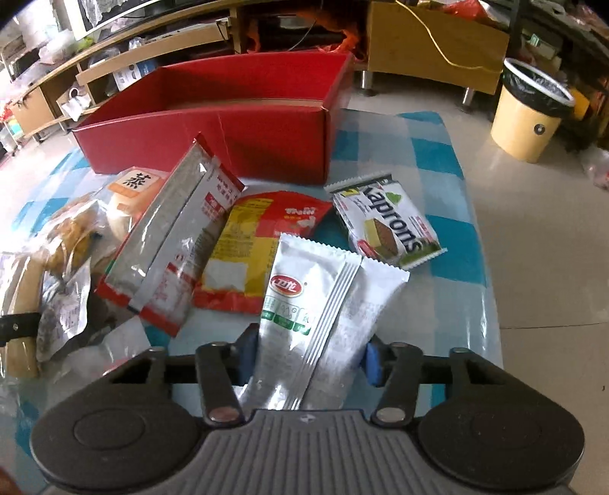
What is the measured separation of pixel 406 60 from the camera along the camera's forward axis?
2.084 feet

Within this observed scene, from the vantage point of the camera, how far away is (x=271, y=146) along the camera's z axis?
0.20m

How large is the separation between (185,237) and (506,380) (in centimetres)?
18.4

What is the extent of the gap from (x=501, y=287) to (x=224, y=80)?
0.59 m

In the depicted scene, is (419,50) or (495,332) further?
(419,50)

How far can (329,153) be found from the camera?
0.20 metres

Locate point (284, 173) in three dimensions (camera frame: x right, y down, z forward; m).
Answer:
(-0.018, -0.074, 0.222)

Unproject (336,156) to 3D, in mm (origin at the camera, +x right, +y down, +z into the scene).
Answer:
(28, -102, 251)

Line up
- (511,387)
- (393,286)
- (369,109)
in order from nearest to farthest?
(511,387)
(393,286)
(369,109)

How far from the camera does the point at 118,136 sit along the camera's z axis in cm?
21.4

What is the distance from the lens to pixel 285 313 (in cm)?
12.5

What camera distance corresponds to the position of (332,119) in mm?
197

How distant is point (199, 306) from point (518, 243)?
0.65 m

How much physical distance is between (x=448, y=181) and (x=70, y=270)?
0.34 metres

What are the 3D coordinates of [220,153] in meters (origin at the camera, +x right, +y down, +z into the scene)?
(-0.071, -0.093, 0.216)

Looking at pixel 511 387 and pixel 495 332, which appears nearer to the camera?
pixel 511 387

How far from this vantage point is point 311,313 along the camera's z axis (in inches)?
4.77

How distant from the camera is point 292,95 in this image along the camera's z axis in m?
0.32

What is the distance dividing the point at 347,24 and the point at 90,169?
86.5cm

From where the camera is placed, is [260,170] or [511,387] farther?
[260,170]

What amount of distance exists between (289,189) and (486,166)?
0.71m

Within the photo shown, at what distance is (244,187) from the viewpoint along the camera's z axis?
9.13 inches

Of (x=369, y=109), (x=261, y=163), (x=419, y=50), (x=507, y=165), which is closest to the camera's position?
(x=261, y=163)
